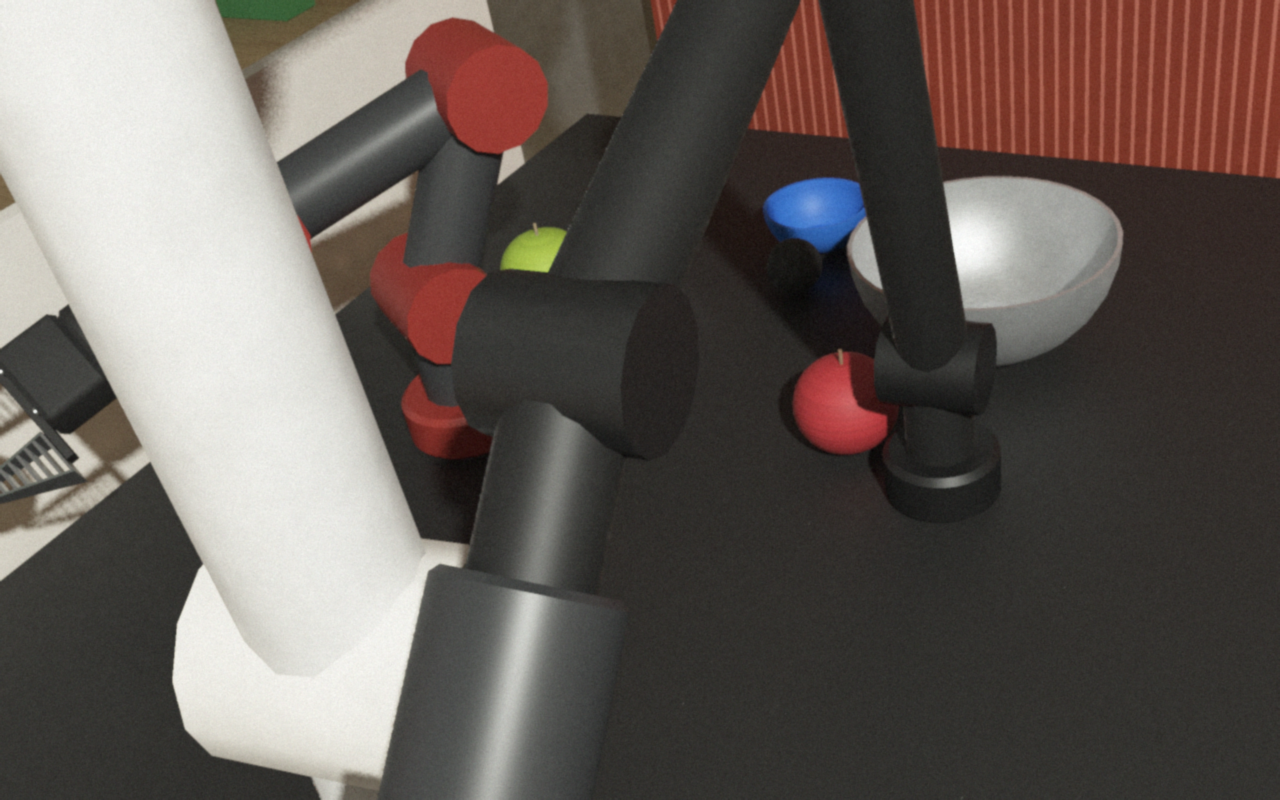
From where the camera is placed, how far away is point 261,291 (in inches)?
17.92

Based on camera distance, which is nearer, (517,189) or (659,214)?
(659,214)

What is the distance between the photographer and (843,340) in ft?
3.42

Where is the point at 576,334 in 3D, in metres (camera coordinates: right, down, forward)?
(-0.019, -0.019, 0.413)

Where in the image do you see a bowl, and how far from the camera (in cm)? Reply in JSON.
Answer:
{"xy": [1017, 260], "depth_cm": 104.8}

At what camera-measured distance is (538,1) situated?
8.540ft

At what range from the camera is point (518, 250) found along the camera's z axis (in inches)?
43.63

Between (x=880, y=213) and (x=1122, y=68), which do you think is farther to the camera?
(x=1122, y=68)

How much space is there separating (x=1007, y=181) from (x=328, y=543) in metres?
0.69

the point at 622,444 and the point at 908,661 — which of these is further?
the point at 908,661

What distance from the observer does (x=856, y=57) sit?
64.2 centimetres

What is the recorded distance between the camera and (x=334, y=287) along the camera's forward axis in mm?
1355

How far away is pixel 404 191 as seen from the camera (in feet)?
4.64

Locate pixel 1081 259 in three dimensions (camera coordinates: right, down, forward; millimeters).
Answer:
(316, -101, 1008)

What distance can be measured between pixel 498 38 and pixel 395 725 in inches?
22.78

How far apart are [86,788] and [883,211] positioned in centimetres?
54.7

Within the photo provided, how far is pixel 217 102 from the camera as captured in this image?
0.43 metres

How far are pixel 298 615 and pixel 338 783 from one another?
0.10 m
